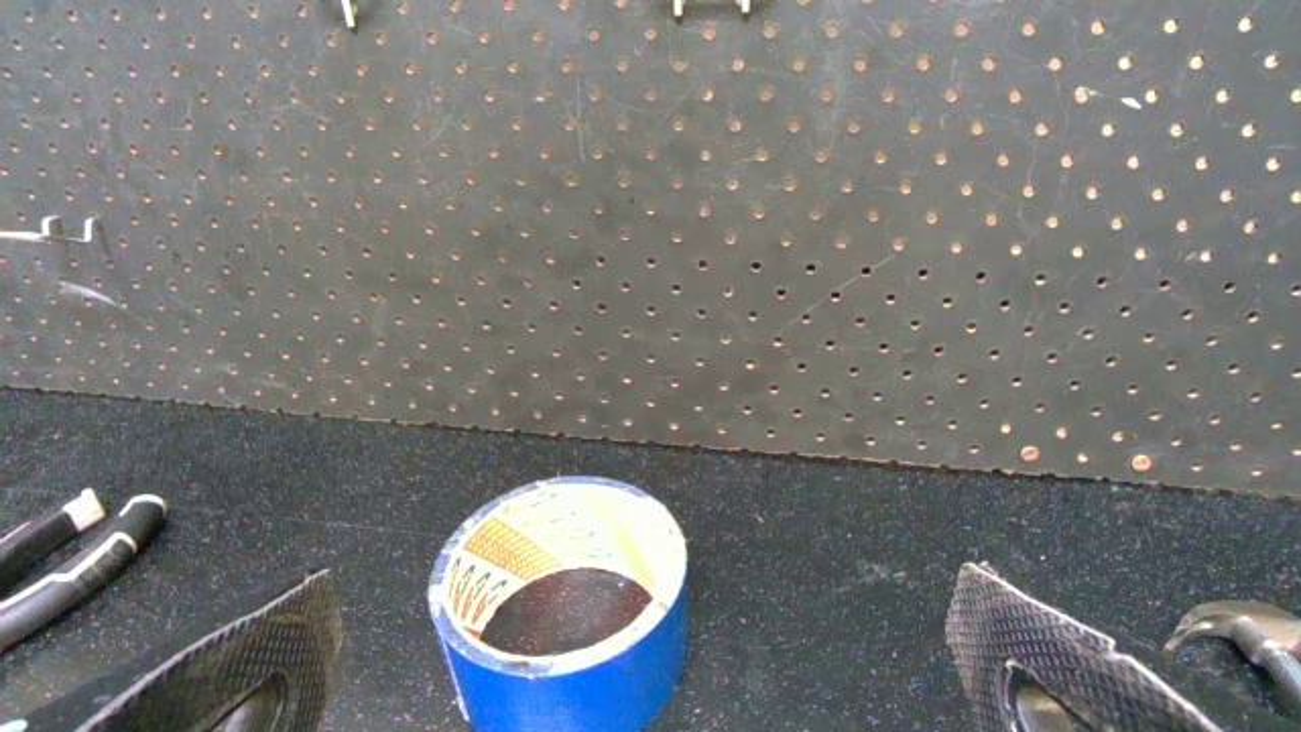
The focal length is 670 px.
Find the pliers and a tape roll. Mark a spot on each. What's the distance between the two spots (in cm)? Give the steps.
Pliers: at (47, 598), depth ≈ 27.9 cm
Tape roll: at (558, 580), depth ≈ 28.3 cm
Gap across the image ≈ 21.5 cm
Depth gap = 28.3 - 27.9 = 0.4 cm
Distance = √(gap across the image² + depth gap²) = √(21.5² + 0.4²) = 21.5 cm
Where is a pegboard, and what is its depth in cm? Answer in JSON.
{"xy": [879, 230], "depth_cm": 30.9}
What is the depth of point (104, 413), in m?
0.421
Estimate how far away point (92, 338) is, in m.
0.423
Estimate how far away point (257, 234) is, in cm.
37.0
